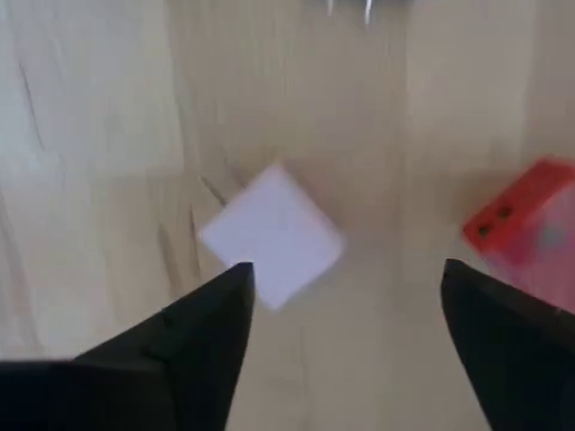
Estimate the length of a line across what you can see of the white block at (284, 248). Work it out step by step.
True span: about 4.5 cm
Opposite edges: (235, 196), (314, 279)
Apparent span = sqrt((314 - 235)^2 + (279 - 196)^2) = 115 px
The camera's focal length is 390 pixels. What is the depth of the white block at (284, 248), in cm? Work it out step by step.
Depth = focal length * true span / apparent span = 390 * 4.5 / 115 = 15.3 cm
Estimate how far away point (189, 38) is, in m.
0.15
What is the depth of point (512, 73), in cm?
14.3
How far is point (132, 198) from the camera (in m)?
0.17
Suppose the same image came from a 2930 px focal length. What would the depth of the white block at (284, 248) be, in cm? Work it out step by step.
Depth = focal length * true span / apparent span = 2930 * 4.5 / 115 = 114.7 cm
